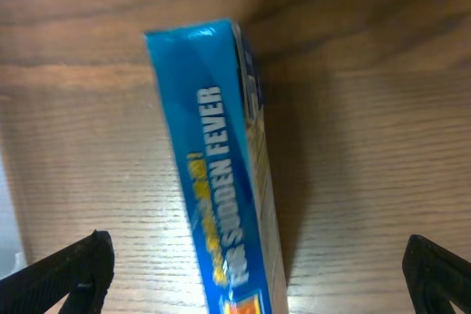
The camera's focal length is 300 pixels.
* **TCP aim correction toward the blue box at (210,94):** left by 1.2 cm; up by 5.2 cm
* **the blue box along-axis offset from fingertips:** 0.6 cm
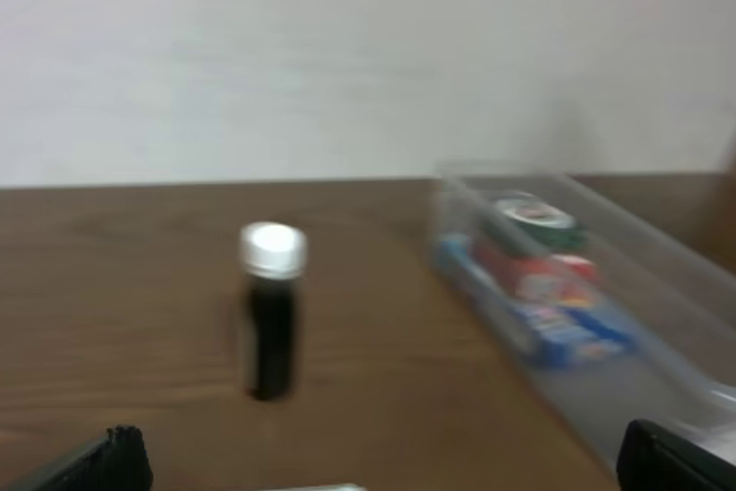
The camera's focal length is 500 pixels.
* **the container at (672,364) along-axis offset from fingertips:** 15.5 cm
